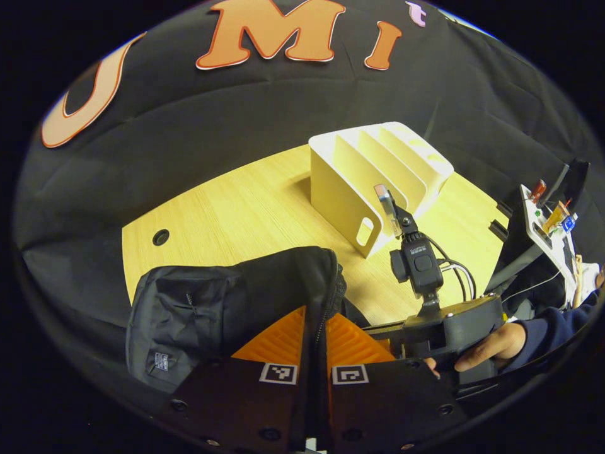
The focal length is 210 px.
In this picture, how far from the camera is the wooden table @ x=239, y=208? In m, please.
~0.517 m
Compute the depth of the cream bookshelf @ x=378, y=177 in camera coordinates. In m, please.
~0.379 m
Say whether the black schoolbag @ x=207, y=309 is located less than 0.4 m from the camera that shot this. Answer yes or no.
yes
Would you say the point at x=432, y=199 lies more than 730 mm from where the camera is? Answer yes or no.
no
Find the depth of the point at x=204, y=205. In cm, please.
~52.5 cm
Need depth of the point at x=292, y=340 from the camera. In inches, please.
~3.6 in
